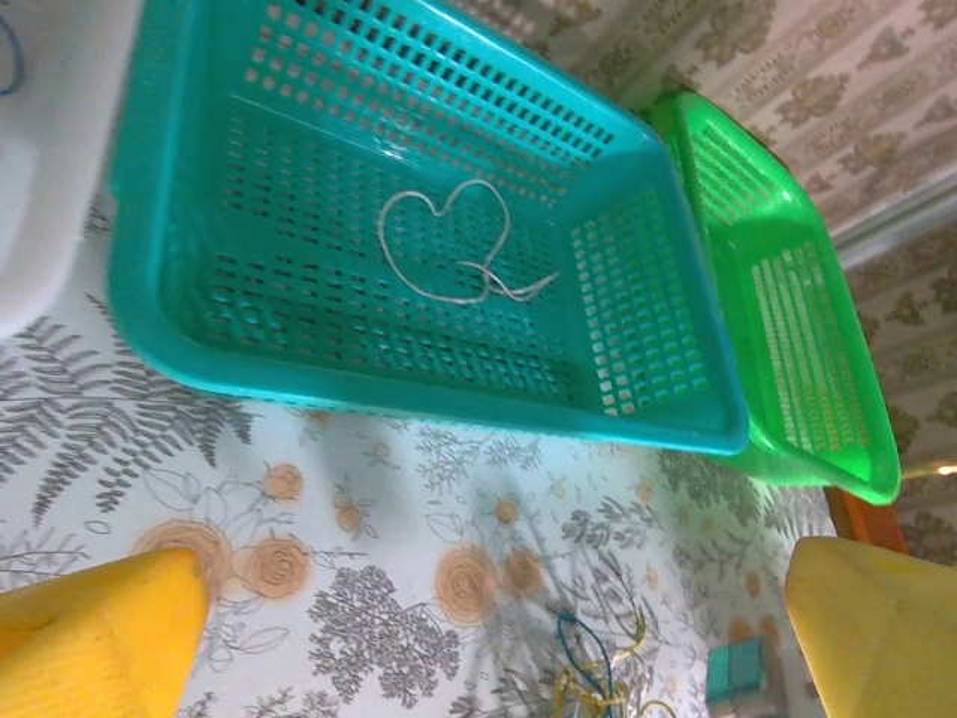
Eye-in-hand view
If the teal basket located at (284, 115) had to be moved to sit on the centre marker, should it go right or left? Answer: right
Would someone who claims the teal basket located at (284, 115) lies right of the image centre be mistaken? Answer: yes
